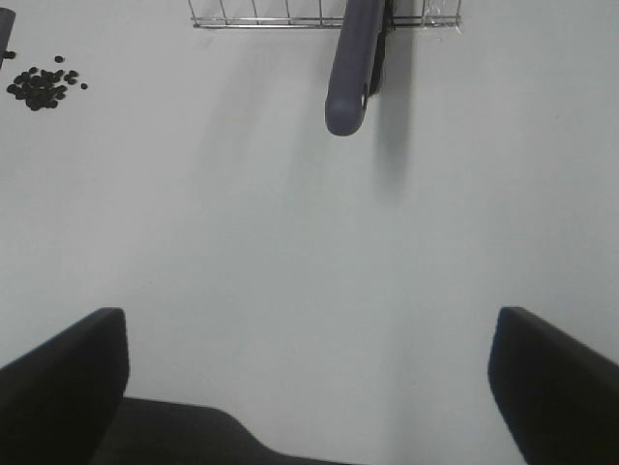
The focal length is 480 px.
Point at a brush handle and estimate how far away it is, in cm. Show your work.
Location: (353, 63)
Edges: (333, 62), (372, 69)
Size in the image = sqrt((372 - 333)^2 + (69 - 62)^2) = 40 px
Actual size ≈ 2.7 cm
Depth = focal length * actual size / size in the image = 480 * 2.7 / 40 = 32.4 cm
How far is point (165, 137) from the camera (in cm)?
48.6
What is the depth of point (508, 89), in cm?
47.6
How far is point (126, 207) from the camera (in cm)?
45.4
